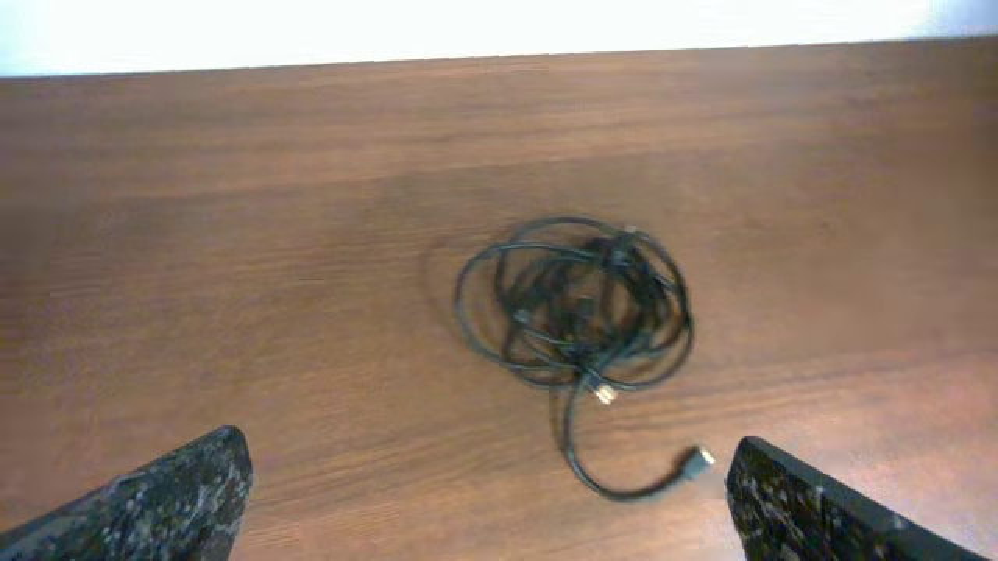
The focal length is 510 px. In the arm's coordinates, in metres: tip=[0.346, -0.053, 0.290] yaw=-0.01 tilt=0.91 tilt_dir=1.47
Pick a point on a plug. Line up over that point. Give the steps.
Plug: at (697, 458)
Going straight down, the gripper lands at: (450, 509)
Error right in the image ~ 0.194 m
Error up in the image ~ 0.039 m
Image right, in the arm's axes = (cos(yaw), sin(yaw)) = (cos(-0.01), sin(-0.01)) = (1.000, -0.010)
Image up, in the arm's axes = (-sin(yaw), cos(yaw)) = (0.010, 1.000)
Move = error right * image right + error up * image up = 0.194 * (1.000, -0.010) + 0.039 * (0.010, 1.000) = (0.194, 0.037) m
Target = tip + move = (0.346, -0.053) + (0.194, 0.037) = (0.540, -0.016) m
Length of the move = sqrt(0.194**2 + 0.037**2) = 0.197 m
Lined up before the move (within 0.02 m)? 0.197 >= 0.02, so no
